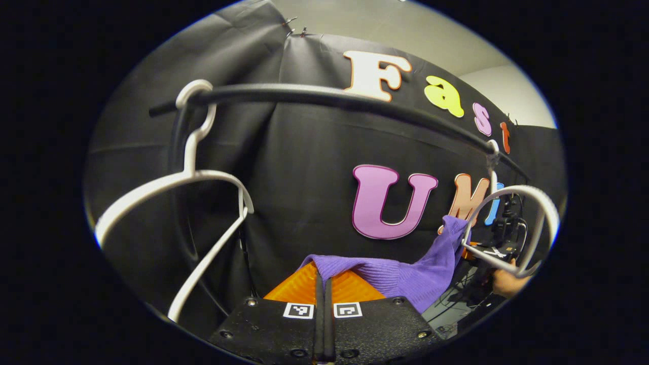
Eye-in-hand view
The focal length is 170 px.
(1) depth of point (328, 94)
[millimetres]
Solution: That's 99 millimetres.
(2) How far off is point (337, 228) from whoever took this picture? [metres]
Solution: The camera is 0.512 metres from point (337, 228).
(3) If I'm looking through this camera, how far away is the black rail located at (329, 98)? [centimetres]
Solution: It's 10.0 centimetres away.
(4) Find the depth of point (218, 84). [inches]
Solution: Approximately 8.4 inches.
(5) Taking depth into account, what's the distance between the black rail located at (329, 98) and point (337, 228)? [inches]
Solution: Looks like 18.7 inches.
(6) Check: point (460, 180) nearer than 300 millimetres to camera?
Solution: No.
